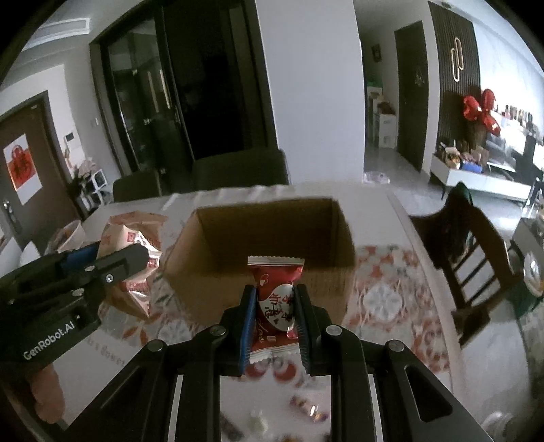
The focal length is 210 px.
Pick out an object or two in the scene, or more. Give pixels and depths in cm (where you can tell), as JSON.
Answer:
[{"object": "wooden chair", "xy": [476, 255]}, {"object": "small red candy packet", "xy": [275, 303], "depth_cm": 11.3}, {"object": "cup", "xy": [68, 235]}]

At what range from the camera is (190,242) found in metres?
0.307

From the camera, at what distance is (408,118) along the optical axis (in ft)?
7.303

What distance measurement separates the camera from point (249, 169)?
70.7cm

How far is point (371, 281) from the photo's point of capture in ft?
1.154

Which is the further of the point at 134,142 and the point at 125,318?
the point at 134,142

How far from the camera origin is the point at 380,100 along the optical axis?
2712 millimetres

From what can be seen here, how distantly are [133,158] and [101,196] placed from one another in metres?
0.533

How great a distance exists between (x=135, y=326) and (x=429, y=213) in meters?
2.154

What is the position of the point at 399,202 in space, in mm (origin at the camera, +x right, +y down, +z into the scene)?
(356, -90, 521)

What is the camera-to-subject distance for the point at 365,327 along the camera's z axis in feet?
0.937

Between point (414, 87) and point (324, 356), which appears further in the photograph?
point (414, 87)

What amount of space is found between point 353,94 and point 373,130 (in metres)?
2.480

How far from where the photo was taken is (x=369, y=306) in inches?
12.33

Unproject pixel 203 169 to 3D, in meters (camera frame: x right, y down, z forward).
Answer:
(-0.267, -0.241, 0.727)

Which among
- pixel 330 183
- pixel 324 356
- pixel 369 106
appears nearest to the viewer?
pixel 324 356

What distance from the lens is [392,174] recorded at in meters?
2.240

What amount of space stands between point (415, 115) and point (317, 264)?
2916 millimetres
